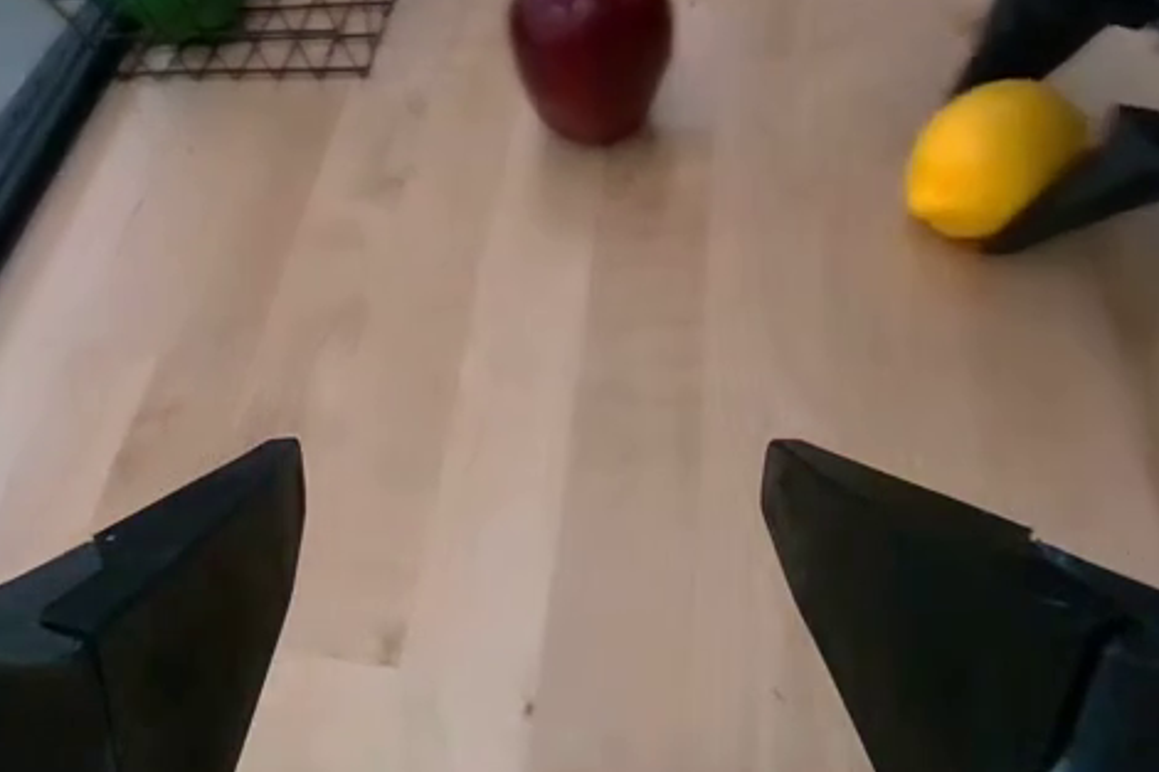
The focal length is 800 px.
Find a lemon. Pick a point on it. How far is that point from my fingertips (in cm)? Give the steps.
Where the fingertips would meet: at (538, 491), depth ≈ 11.0 cm
Lemon: at (1004, 136), depth ≈ 28.2 cm
Ahead = object depth − fingertip depth = 28.2 − 11.0 = 17.2 cm
Right of the fingertips ≈ 18.2 cm
Down from the fingertips ≈ -9.6 cm
Straight-line distance = √(ahead² + right² + down²) = √(17.2² + 18.2² + (-9.6)²) = 26.8 cm
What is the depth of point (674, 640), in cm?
25.6
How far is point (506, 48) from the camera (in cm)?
42.0
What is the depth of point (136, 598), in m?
0.066
